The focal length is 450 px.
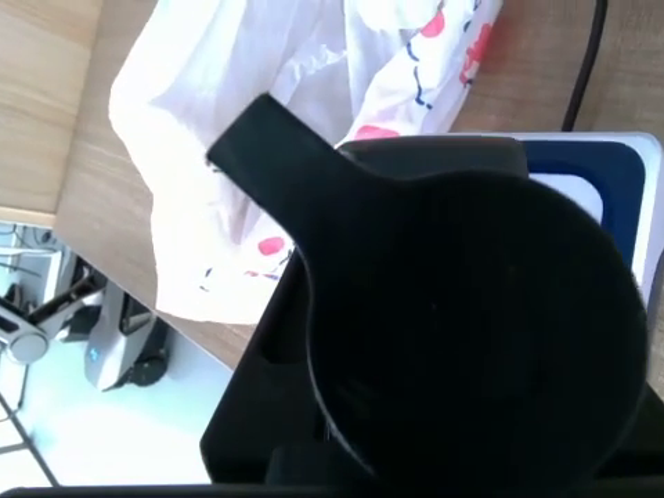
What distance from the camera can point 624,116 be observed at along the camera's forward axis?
0.19 m

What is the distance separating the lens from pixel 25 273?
103.45 inches

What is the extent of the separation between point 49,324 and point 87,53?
54.27 inches

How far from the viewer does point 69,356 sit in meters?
2.34

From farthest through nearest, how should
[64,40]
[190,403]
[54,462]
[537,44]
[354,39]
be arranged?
[54,462], [190,403], [64,40], [354,39], [537,44]

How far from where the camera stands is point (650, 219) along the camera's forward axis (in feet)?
0.42

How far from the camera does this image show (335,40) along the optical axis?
0.31 m

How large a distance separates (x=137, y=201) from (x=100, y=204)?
0.09 metres

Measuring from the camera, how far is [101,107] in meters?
0.57

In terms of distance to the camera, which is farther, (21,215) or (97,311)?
(97,311)

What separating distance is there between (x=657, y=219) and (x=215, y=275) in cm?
21.0

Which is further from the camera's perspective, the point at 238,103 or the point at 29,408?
the point at 29,408

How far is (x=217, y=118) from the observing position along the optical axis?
13.45 inches

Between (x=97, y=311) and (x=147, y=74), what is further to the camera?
(x=97, y=311)

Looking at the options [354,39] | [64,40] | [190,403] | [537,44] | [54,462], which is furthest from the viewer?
[54,462]

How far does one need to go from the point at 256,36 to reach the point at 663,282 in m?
0.29

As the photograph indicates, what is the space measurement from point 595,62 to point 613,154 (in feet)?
0.32

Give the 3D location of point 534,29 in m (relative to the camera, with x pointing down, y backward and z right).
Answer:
(-0.114, -0.226, 0.106)

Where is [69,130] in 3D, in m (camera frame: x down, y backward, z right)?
(-0.154, -0.611, -0.338)

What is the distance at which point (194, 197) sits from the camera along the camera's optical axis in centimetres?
31.5

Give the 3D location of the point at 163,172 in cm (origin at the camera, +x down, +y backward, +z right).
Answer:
(-5.2, -31.2, -11.2)

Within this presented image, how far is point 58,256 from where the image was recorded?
2.44 metres

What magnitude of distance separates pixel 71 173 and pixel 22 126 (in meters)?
0.07
